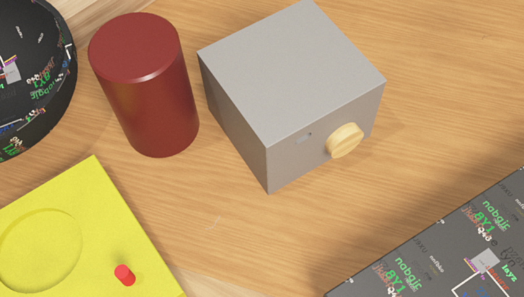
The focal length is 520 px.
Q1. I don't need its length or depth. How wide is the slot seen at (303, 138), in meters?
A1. 0.005 m

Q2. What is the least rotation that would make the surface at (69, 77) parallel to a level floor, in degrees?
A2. 87°

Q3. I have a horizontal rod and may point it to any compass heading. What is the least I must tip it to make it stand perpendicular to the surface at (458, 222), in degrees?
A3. 90°

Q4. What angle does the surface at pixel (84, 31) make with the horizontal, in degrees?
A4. 90°

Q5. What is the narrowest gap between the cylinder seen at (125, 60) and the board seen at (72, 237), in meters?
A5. 0.020 m

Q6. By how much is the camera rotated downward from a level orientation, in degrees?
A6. 60°

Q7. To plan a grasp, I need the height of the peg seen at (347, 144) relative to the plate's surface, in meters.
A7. 0.007 m

